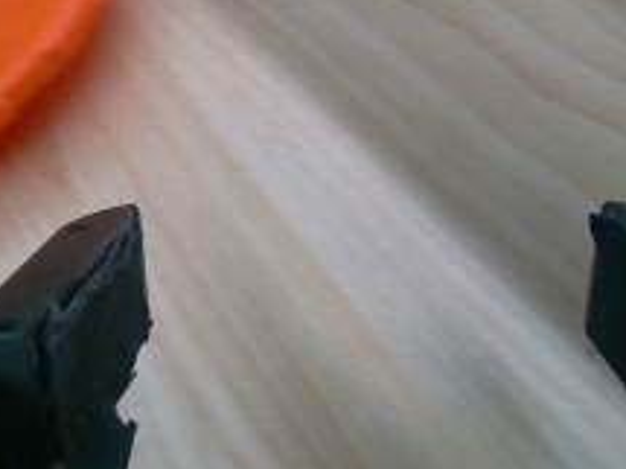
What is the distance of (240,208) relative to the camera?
153 mm

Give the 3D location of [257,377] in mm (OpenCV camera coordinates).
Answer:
(-12, 30, 138)

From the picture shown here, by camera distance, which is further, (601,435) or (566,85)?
(566,85)

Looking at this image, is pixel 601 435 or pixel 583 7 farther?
pixel 583 7

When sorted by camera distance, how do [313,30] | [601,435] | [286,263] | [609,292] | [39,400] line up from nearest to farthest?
[39,400] < [609,292] < [601,435] < [286,263] < [313,30]

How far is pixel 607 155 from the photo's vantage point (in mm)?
148

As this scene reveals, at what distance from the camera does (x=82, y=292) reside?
0.073 metres

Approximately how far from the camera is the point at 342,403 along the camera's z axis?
134 millimetres

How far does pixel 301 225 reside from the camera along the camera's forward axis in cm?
15.0

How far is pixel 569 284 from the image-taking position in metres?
0.138

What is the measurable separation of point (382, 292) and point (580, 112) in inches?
2.62

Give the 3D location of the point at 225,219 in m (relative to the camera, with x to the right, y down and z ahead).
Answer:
(-0.021, -0.004, 0.152)

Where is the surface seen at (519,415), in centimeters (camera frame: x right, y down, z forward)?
(4.1, 3.6, 12.9)

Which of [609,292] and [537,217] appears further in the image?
[537,217]

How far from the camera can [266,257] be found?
0.485 feet

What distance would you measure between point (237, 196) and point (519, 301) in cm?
7.0

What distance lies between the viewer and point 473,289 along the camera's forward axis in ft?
0.458

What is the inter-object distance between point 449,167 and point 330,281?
40mm

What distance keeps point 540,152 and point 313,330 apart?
0.068m

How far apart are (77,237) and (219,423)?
0.211 feet

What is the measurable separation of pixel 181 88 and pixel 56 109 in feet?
0.116

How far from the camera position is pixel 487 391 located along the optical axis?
0.431ft

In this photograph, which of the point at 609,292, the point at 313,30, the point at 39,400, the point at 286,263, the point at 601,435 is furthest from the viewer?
the point at 313,30
